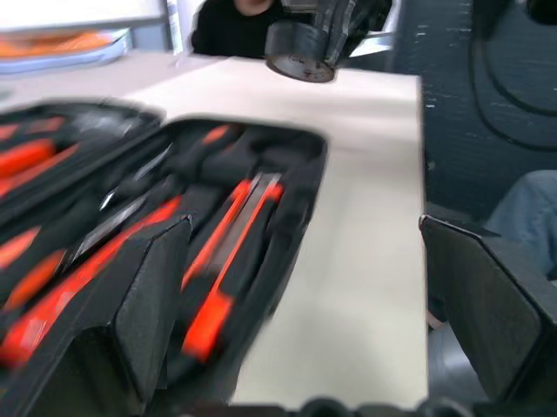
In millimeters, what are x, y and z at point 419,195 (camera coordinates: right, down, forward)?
(95, -9, 231)

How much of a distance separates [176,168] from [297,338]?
0.141 m

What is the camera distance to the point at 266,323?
0.131m

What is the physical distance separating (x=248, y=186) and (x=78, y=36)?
0.645 metres

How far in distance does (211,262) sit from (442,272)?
0.091m

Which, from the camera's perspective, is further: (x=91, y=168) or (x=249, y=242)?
(x=91, y=168)

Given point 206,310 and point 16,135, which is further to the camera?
point 16,135

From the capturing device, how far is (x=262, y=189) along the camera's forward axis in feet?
0.658

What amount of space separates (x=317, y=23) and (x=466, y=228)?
0.177 m

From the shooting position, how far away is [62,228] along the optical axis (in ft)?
0.567

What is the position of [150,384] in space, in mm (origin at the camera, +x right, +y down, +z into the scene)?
(-27, 37, 72)

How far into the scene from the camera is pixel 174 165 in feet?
0.728

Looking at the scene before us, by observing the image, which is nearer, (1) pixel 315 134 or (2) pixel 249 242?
(2) pixel 249 242

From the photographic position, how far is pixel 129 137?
10.01 inches

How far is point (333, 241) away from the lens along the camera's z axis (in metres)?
0.178

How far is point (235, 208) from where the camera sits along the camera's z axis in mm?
183

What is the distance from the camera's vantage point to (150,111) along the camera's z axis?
302 millimetres

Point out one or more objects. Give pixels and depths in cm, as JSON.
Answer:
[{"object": "tape roll", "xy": [301, 48], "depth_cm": 21.3}]
